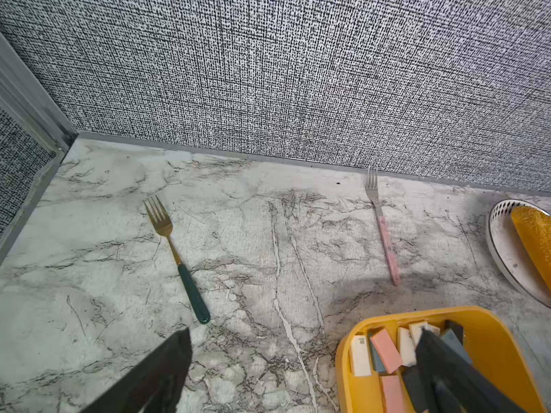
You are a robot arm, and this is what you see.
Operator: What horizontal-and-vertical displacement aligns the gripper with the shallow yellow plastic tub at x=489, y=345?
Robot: Right: 26.2 cm / down: 20.9 cm.
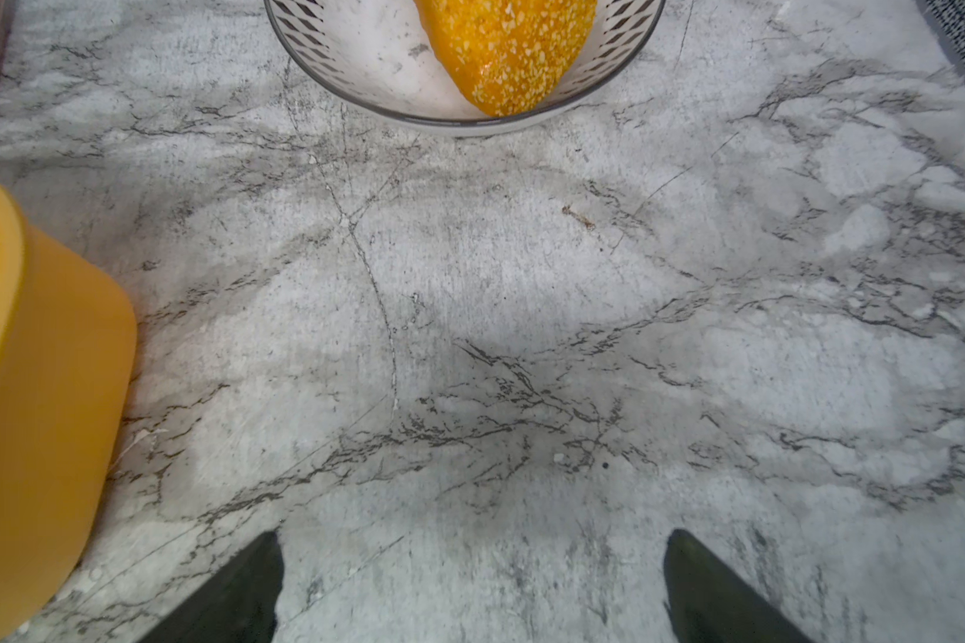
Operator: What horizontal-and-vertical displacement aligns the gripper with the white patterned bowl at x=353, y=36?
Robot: Left: 7.3 cm / up: 13.0 cm.
